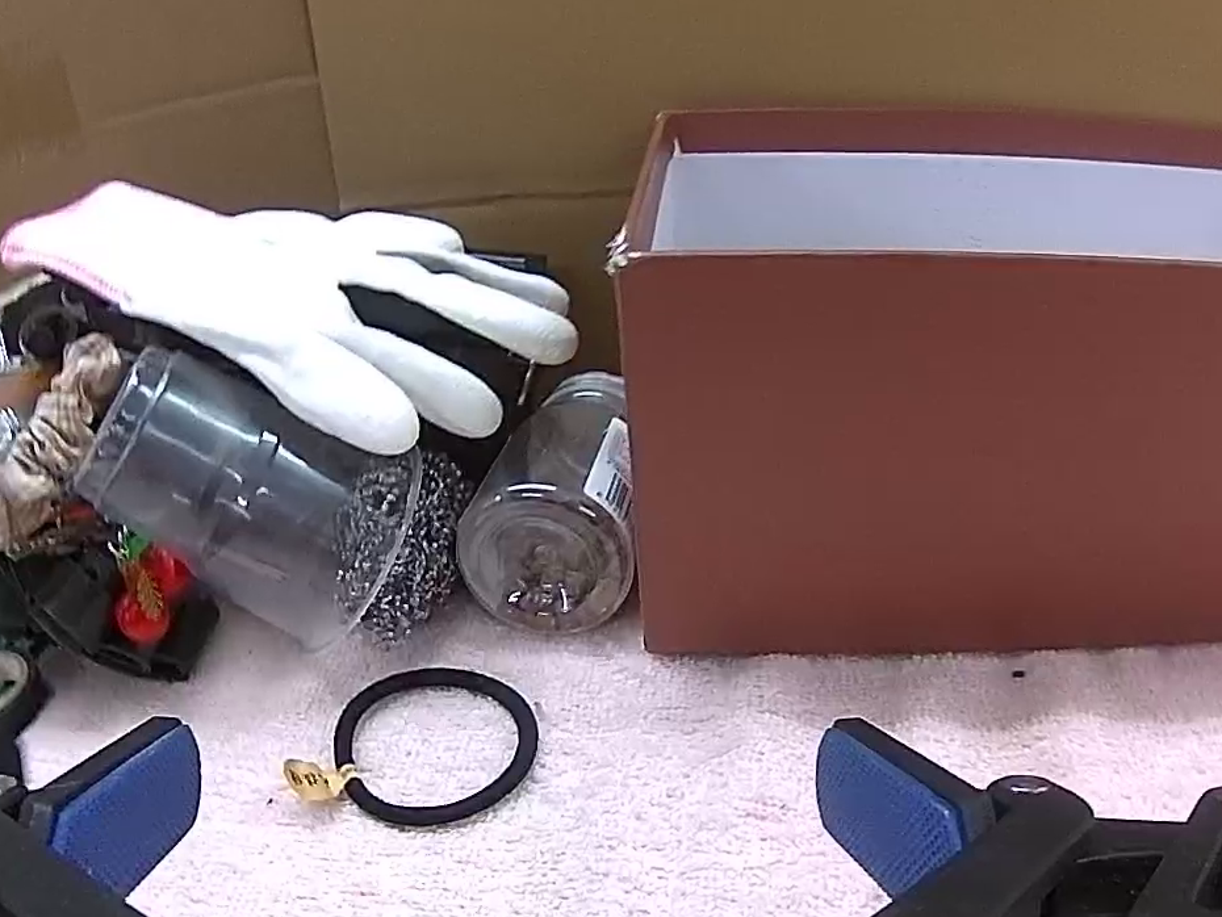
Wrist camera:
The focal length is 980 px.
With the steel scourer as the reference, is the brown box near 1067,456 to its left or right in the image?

right

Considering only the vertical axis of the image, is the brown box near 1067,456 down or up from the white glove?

down

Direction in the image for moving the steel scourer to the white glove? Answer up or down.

up

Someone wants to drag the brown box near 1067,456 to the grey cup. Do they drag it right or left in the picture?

left

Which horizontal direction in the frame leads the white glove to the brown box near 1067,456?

right

